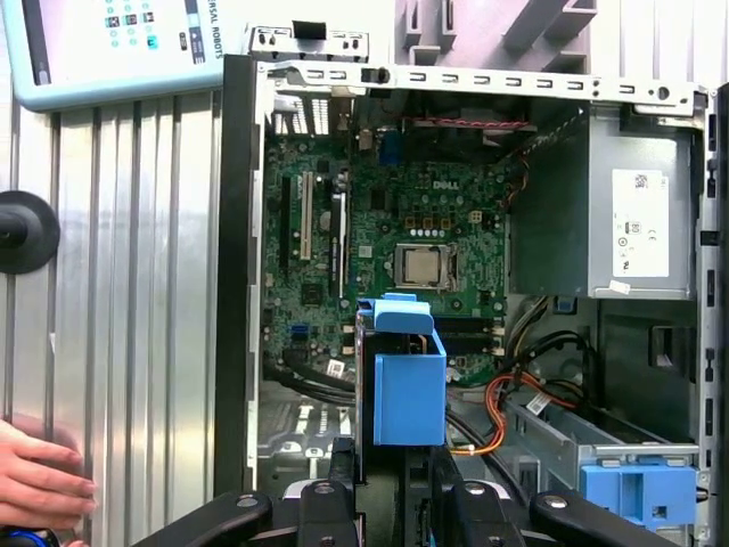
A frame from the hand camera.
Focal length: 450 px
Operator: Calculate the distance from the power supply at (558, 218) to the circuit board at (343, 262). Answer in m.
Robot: 0.181 m
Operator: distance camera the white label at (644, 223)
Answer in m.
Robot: 0.326 m
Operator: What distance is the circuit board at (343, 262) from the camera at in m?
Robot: 0.383 m
